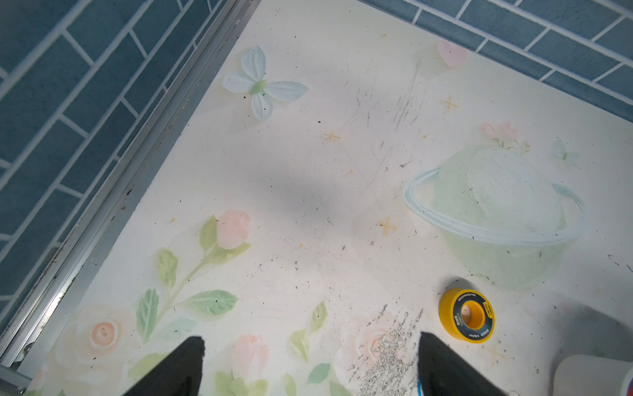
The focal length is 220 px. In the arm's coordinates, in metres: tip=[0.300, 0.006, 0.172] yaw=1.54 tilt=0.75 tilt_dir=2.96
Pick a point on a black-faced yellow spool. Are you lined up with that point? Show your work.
Black-faced yellow spool: at (467, 314)
Where the gripper would land if lowered straight down: (290, 300)
Gap right in the picture ≈ 0.209 m
Gap up in the picture ≈ -0.017 m
Picture right, in the arm's axes = (cos(yaw), sin(yaw)) = (cos(1.54), sin(1.54)) = (0.031, 1.000)
Picture up, in the arm's axes = (-sin(yaw), cos(yaw)) = (-1.000, 0.031)
Move = gap right * picture right + gap up * picture up = 0.209 * (0.031, 1.000) + (-0.017) * (-1.000, 0.031) = (0.023, 0.208) m
Goal = tip + move = (0.300, 0.006) + (0.023, 0.208) = (0.323, 0.214) m
Length of the move = sqrt(0.023^2 + 0.208^2) = 0.209 m
Lined up (within 0.02 m)? 0.209 >= 0.02, so no
